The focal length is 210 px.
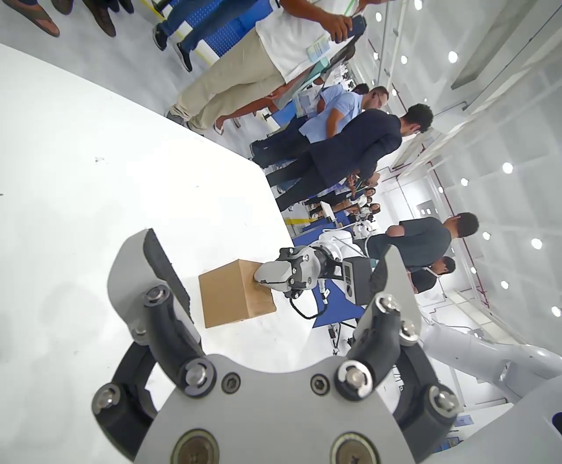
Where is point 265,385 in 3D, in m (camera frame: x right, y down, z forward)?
(-0.002, 0.040, 0.056)

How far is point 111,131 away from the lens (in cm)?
28.6

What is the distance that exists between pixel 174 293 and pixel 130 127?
359 millimetres

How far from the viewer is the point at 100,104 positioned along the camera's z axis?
0.284 m

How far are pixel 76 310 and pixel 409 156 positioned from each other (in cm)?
736.3

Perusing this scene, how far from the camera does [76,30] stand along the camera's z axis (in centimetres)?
105.3

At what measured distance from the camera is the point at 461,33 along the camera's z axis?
3202 millimetres

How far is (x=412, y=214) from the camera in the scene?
5988 mm

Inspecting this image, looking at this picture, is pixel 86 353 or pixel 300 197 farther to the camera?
pixel 300 197

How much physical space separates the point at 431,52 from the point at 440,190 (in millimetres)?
3401

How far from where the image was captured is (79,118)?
249 mm

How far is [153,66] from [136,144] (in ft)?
6.483

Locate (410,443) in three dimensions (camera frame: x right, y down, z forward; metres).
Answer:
(0.036, 0.054, 0.050)

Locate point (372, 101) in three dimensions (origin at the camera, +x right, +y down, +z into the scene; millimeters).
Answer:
(996, -1371, 2051)

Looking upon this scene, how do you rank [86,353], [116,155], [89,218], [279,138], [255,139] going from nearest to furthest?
[86,353] < [89,218] < [116,155] < [279,138] < [255,139]

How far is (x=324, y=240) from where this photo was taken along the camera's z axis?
40.9 cm

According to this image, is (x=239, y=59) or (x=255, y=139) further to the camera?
(x=255, y=139)

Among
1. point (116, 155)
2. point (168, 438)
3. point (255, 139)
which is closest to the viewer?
point (168, 438)

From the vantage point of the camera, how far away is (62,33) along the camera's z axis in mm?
966

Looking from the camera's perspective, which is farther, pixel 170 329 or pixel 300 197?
pixel 300 197

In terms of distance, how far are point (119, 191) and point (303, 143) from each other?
234.7 cm

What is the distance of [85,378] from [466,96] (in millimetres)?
6496

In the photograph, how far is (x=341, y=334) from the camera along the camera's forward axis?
337.8 cm
